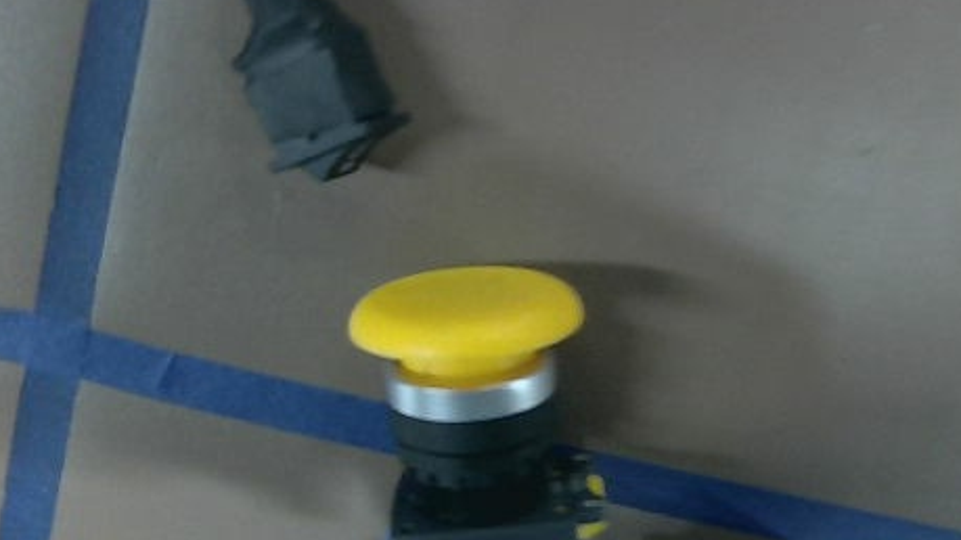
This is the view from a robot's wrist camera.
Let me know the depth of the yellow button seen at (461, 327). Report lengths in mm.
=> 155 millimetres.
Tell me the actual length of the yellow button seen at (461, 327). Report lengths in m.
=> 0.038 metres.
